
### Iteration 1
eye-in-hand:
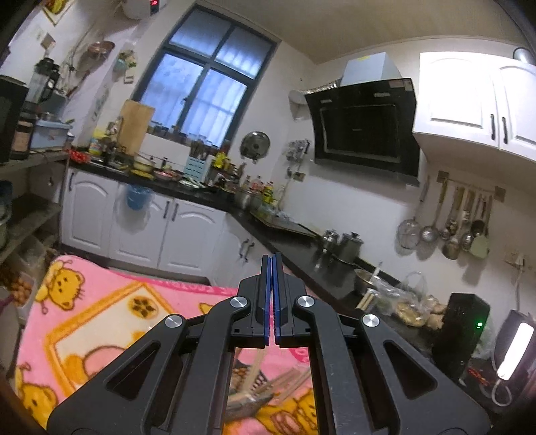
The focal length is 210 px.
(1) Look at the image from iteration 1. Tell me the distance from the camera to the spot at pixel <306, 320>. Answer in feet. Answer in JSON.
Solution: {"value_ft": 0.2}
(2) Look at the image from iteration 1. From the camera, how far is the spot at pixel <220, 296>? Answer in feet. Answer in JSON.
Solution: {"value_ft": 2.2}

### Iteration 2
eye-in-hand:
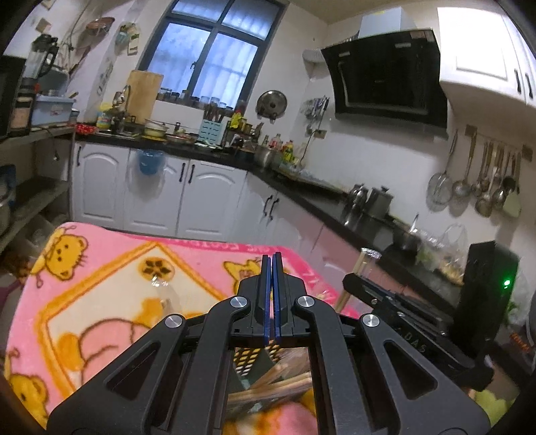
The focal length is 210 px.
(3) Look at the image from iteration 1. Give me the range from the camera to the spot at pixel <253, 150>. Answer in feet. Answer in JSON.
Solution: {"value_ft": 6.5}
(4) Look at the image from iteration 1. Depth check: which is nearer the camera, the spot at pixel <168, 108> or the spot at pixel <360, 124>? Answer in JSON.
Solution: {"value": "spot at pixel <360, 124>"}
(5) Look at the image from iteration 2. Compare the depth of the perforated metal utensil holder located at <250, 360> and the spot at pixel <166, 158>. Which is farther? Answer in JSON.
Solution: {"value": "spot at pixel <166, 158>"}
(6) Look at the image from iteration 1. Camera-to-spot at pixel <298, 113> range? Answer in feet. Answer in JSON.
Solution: {"value_ft": 6.9}
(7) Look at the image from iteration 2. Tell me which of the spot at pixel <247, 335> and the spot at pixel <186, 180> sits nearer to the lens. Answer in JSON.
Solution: {"value": "spot at pixel <247, 335>"}
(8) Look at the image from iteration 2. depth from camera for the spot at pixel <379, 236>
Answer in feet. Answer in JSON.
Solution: {"value_ft": 2.1}
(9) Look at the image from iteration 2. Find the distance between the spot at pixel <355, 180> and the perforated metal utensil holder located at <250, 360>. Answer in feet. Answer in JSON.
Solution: {"value_ft": 4.2}
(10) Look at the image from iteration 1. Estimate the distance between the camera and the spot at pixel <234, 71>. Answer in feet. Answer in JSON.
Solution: {"value_ft": 5.9}
